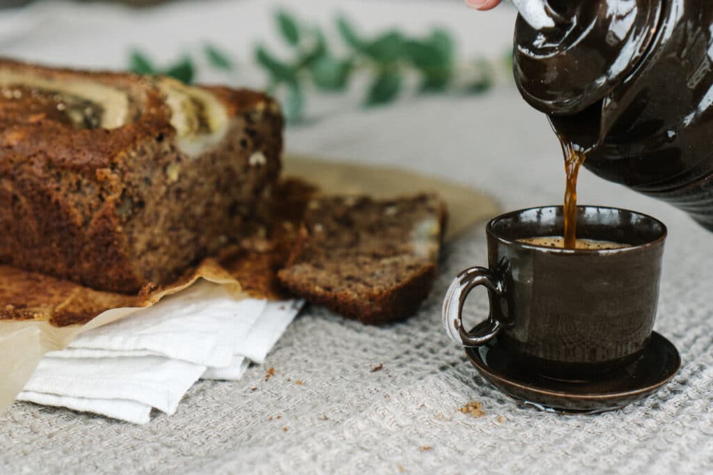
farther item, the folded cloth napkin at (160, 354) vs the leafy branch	the leafy branch
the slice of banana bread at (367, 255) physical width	9.5 cm
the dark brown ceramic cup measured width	9.5 cm
